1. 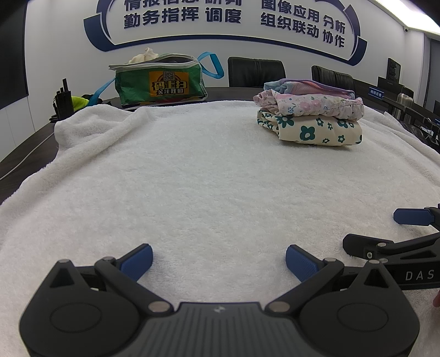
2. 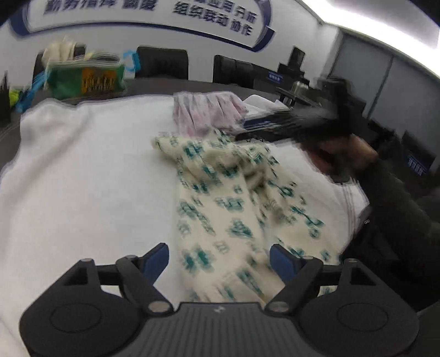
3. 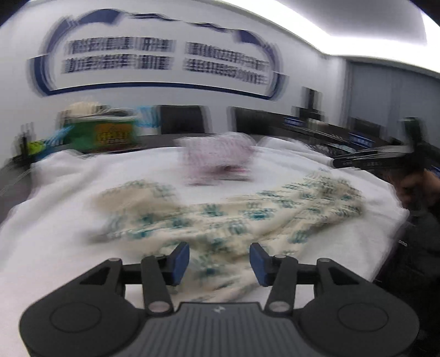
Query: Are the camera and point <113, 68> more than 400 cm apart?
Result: no
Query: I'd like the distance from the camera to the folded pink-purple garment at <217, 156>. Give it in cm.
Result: 43.0
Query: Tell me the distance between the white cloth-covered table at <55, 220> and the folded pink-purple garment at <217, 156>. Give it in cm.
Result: 34.0
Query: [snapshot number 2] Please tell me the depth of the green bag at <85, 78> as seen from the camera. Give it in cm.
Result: 45.7
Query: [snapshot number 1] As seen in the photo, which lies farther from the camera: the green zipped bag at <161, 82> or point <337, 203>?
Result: green zipped bag at <161, 82>
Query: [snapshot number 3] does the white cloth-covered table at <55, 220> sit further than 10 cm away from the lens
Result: yes
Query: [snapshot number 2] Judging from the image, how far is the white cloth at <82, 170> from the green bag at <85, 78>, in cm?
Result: 42.2
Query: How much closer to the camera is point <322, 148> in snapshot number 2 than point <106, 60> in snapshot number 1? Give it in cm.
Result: 149.2
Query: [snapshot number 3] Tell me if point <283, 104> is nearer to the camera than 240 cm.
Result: no
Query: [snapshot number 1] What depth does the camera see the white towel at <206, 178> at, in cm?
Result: 23.0
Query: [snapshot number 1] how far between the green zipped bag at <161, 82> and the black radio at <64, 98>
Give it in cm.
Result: 33.2
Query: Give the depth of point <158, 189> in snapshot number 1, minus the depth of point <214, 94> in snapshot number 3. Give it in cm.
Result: -255.5
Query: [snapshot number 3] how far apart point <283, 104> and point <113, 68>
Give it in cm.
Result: 300.3
